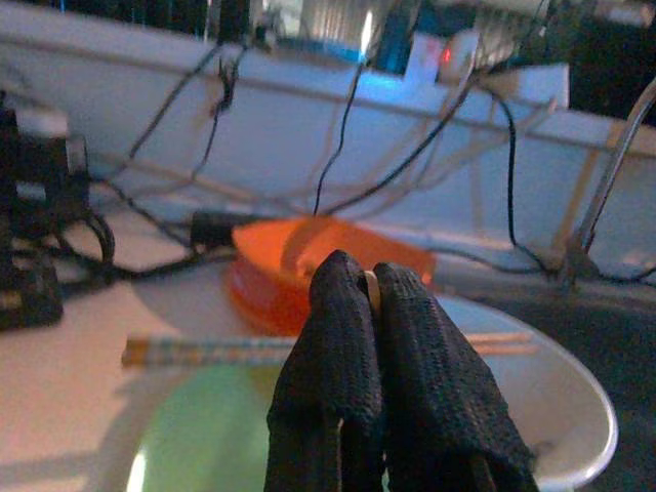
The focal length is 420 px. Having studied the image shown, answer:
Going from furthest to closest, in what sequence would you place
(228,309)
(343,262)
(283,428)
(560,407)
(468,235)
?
1. (468,235)
2. (228,309)
3. (560,407)
4. (343,262)
5. (283,428)

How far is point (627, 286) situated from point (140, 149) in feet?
2.521

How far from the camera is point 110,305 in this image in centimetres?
37.2

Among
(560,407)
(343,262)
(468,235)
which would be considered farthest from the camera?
(468,235)

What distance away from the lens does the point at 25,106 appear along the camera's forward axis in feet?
1.594

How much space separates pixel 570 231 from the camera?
646mm

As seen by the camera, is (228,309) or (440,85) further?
(440,85)

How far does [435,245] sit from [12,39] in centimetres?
61.3

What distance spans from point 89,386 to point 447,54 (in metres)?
0.562

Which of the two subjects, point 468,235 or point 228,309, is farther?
point 468,235

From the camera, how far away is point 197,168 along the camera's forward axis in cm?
56.4

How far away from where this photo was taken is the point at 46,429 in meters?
0.236

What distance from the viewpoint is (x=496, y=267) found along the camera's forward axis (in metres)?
0.629

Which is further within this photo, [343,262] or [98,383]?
[98,383]

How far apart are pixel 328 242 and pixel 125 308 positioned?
0.229m

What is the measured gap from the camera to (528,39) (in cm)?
55.7

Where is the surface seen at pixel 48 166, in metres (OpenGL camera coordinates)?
(-0.321, 0.091, -0.465)

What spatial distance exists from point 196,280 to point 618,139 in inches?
22.44

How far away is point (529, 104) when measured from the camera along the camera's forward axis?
0.535 m

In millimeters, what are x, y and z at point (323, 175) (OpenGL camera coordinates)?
(-11, 97, -567)

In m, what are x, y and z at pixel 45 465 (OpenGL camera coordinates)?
(-0.150, -0.115, -0.216)

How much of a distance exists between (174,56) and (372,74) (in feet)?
0.807

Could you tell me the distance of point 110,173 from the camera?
547mm
